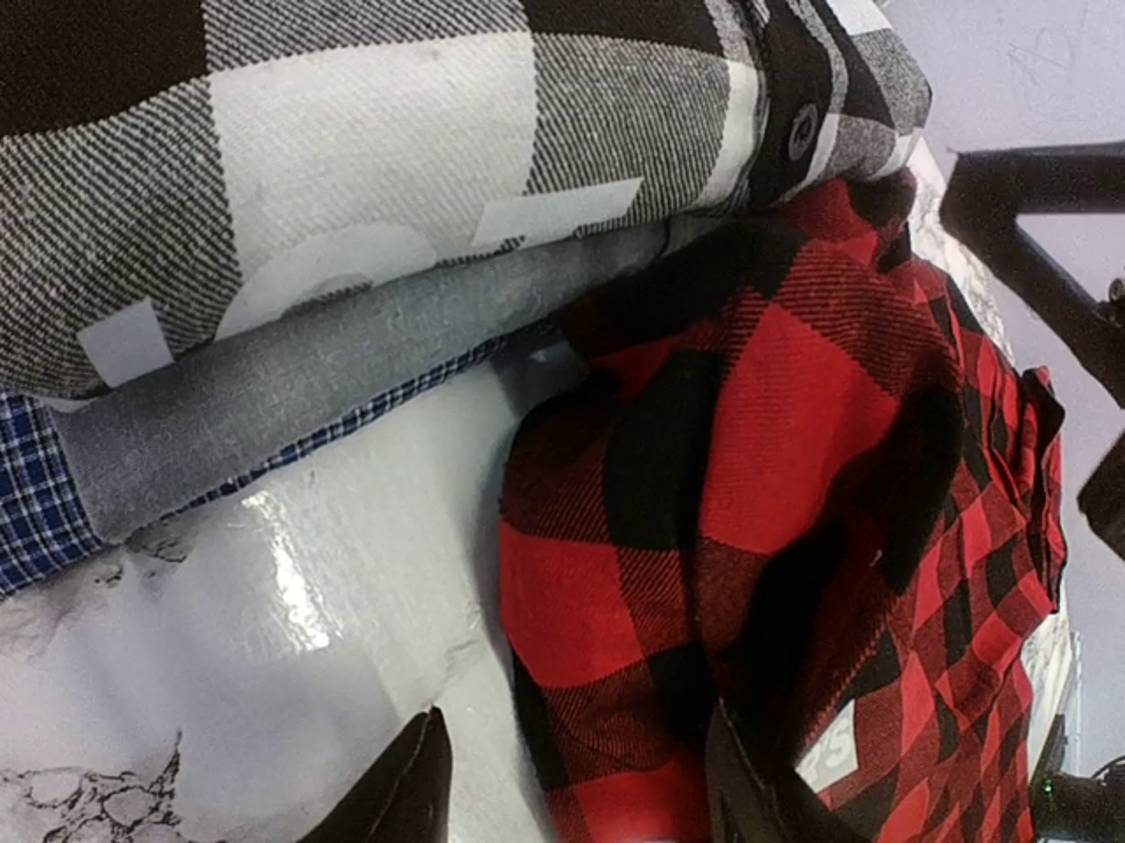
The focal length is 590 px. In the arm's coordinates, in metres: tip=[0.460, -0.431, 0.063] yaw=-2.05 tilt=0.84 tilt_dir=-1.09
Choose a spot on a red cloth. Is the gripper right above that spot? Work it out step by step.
Red cloth: at (786, 508)
Spot straight below the gripper: (467, 691)
Error right in the picture ≈ 0.029 m
Error up in the picture ≈ 0.040 m
Picture right, in the arm's axes = (cos(yaw), sin(yaw)) = (cos(-2.05), sin(-2.05)) = (-0.461, -0.887)
Picture up, in the arm's axes = (-sin(yaw), cos(yaw)) = (0.887, -0.461)
Move = error right × picture right + error up × picture up = 0.029 × (-0.461, -0.887) + 0.040 × (0.887, -0.461) = (0.022, -0.044) m
Target = tip + move = (0.460, -0.431) + (0.022, -0.044) = (0.482, -0.475) m
Length of the move = √(0.022² + (-0.044)²) = 0.049 m
Lined up (within 0.02 m)? 0.049 ≥ 0.02, so no
